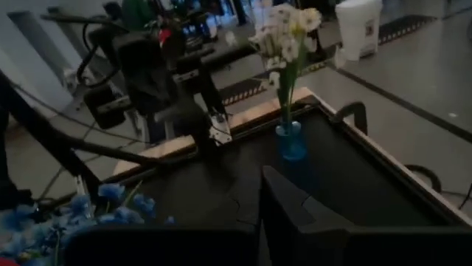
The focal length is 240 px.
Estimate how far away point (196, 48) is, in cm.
126.4
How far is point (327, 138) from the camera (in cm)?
63.0
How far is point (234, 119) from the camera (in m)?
0.855
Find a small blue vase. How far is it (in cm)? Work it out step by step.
Position in the image: (292, 147)
Edge pixels: (278, 144), (302, 139)
Span in the image = sqrt((302 - 278)**2 + (144 - 139)**2) = 25 px
Physical span ~ 5.8 cm
Depth = focal length * physical span / span in the image = 240 * 5.8 / 25 = 55.7 cm
